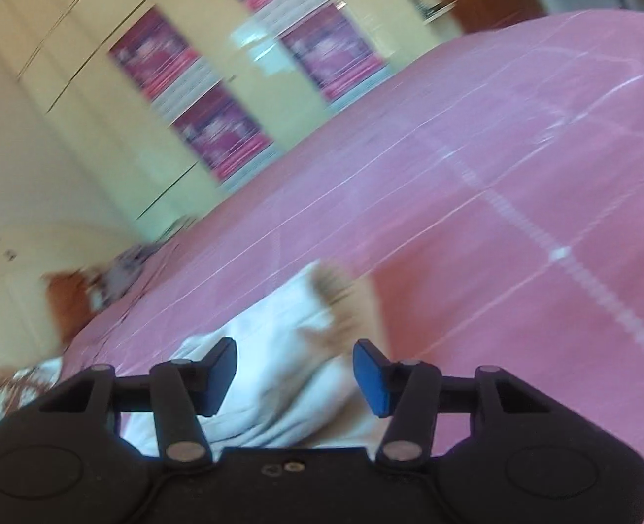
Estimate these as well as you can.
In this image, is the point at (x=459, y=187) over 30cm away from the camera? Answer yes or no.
yes
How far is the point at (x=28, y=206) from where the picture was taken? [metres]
1.373m
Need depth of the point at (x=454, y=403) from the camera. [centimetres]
8.7cm
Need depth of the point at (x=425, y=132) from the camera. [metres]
0.582m
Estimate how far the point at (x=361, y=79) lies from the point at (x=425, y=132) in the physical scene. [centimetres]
152.4cm
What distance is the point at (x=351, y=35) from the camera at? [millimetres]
1753mm
